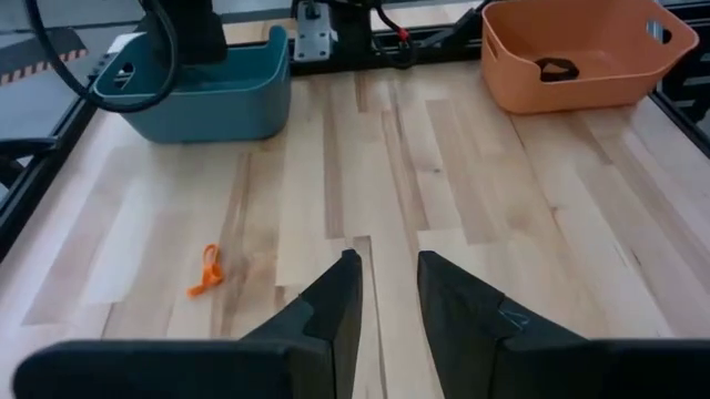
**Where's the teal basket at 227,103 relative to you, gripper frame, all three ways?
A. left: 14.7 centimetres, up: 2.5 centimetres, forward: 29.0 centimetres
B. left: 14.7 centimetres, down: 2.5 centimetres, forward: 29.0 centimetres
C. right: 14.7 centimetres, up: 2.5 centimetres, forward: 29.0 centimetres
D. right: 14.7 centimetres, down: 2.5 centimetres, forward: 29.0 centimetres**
A

